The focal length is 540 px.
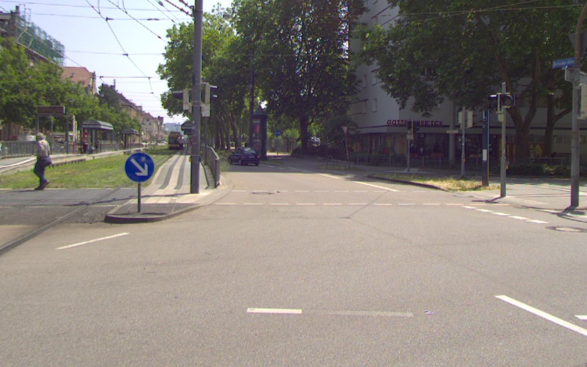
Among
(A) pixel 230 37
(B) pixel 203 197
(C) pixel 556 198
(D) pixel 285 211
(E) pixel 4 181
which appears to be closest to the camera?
(D) pixel 285 211

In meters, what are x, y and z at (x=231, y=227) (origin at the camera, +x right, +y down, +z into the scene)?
(-1.10, 0.73, 9.57)

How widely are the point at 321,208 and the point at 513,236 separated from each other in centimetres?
487

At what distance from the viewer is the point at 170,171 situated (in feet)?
75.9

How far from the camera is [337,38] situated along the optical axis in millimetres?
53165

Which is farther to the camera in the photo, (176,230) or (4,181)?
(4,181)

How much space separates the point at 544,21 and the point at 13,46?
68.2 m

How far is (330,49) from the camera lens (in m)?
58.9

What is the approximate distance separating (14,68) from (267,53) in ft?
101

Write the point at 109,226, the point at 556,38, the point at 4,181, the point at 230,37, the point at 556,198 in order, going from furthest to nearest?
the point at 230,37 > the point at 556,38 > the point at 4,181 > the point at 556,198 > the point at 109,226

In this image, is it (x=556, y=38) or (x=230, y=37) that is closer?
(x=556, y=38)

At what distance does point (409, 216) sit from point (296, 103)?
4361 cm

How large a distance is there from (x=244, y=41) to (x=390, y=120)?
19442mm

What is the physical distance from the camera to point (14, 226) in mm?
9559

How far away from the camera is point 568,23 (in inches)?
1056

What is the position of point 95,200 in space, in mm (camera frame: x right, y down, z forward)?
(-5180, 415, 14122)

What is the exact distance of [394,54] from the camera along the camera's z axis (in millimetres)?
33684

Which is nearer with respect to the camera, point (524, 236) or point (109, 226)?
point (524, 236)

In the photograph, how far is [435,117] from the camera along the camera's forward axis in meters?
50.0

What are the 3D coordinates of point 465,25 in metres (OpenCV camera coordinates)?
(9.95, -8.78, 30.91)

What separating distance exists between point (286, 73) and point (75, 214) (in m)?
45.2

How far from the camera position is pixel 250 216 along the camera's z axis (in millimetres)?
11027

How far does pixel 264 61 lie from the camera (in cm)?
5291
